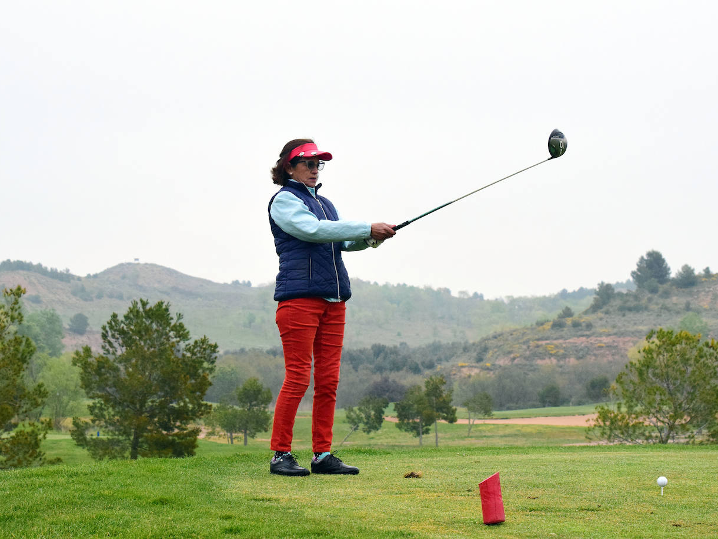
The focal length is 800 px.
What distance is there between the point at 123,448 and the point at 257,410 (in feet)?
74.3

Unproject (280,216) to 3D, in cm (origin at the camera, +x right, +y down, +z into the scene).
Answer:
(-56, -37, 567)

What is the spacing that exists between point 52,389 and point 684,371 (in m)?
48.1

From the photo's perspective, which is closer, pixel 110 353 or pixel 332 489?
pixel 332 489

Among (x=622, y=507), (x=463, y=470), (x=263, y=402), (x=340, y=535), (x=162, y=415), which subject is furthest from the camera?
(x=263, y=402)

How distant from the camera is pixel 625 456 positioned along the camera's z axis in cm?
820

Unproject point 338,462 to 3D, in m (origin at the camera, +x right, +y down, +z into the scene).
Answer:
(-0.15, 1.44, 5.93)

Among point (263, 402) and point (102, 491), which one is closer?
point (102, 491)

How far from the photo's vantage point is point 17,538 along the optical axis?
11.4 feet

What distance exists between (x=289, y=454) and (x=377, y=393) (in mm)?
70069

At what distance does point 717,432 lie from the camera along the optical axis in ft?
75.1

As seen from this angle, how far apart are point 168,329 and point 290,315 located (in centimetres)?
2414

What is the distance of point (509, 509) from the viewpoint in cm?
427

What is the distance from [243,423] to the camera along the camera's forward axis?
49882 millimetres

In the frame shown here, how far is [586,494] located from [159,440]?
23319 mm

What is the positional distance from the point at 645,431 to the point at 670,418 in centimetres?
117

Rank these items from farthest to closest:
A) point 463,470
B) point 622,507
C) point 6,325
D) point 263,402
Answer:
point 263,402 → point 6,325 → point 463,470 → point 622,507

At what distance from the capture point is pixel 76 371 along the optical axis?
62.7 m

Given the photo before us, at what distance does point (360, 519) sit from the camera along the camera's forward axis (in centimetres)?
390

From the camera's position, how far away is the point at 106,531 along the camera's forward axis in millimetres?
3589

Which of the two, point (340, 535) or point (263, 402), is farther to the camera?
point (263, 402)

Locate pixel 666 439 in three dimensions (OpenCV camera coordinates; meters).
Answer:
(8.88, 4.90, 23.07)

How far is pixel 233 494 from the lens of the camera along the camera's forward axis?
4717 millimetres
